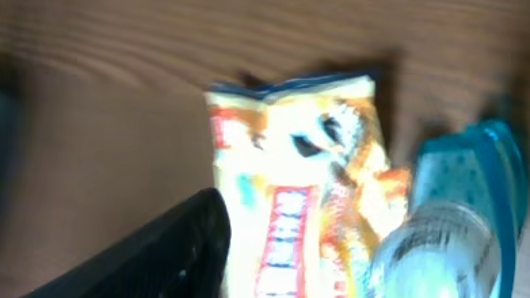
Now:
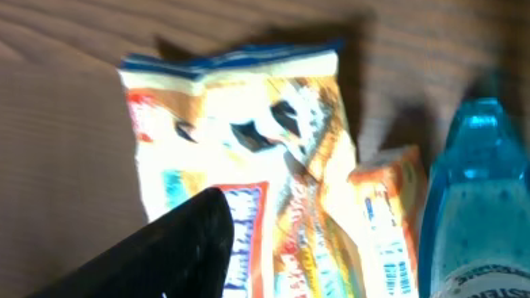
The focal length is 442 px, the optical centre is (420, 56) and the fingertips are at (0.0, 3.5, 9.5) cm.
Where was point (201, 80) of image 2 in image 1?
[268, 101]
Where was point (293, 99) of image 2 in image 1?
[338, 115]
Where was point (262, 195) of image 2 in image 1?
[313, 195]
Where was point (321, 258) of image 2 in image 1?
[355, 250]
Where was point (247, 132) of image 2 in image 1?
[302, 141]
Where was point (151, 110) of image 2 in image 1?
[228, 123]
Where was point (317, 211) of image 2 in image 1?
[354, 210]
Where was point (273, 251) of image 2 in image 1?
[318, 240]
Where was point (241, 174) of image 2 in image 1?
[298, 178]
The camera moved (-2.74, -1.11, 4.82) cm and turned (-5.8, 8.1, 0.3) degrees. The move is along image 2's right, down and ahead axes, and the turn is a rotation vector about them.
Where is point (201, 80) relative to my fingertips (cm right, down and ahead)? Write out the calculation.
In image 1: (268, 101)
Lens distortion: small
Without the rotation = (268, 101) rotated by (5.8, -8.1, -0.3) degrees = (195, 58)
Parallax in y = 58 − 80 = -22 px
Pixels from centre = 58 − 56 = 2 px
Depth = (focal length × move down − pixels from centre × move ahead) ÷ parallax = (442 × (-1.11) − 2 × 4.82) ÷ (-22) = (-490.62 − 9.64) ÷ (-22) = -500.26 ÷ (-22) = 22.7 cm
Right of the camera = (x − centre x) × depth ÷ focal length = (201 − 420) × 22.7 ÷ 442 = -11.2 cm
Down from the camera = (y − centre y) × depth ÷ focal length = (80 − 56) × 22.7 ÷ 442 = 1.2 cm
Offset = (right, down, depth) − fingertips = (-11.2, 1.2, 22.7) − (0.0, 3.5, 9.5) = (-11.2, -2.3, 13.2) cm
Would closing now pinch that exact spot? no
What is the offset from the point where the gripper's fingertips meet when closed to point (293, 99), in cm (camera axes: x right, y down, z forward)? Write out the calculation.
In image 1: (338, 115)
Lens distortion: small
Without the rotation = (338, 115) rotated by (5.8, -8.1, -0.3) degrees = (272, 72)
Parallax in y = 72 − 99 = -27 px
Pixels from centre = 72 − 56 = 16 px
Depth = (focal length × move down − pixels from centre × move ahead) ÷ parallax = (442 × (-1.11) − 16 × 4.82) ÷ (-27) = (-490.62 − 77.12) ÷ (-27) = -567.74 ÷ (-27) = 21.0 cm
Right of the camera = (x − centre x) × depth ÷ focal length = (293 − 420) × 21.0 ÷ 442 = -6.0 cm
Down from the camera = (y − centre y) × depth ÷ focal length = (99 − 56) × 21.0 ÷ 442 = 2.0 cm
Offset = (right, down, depth) − fingertips = (-6.0, 2.0, 21.0) − (0.0, 3.5, 9.5) = (-6.0, -1.5, 11.5) cm
Would closing now pinch that exact spot? no
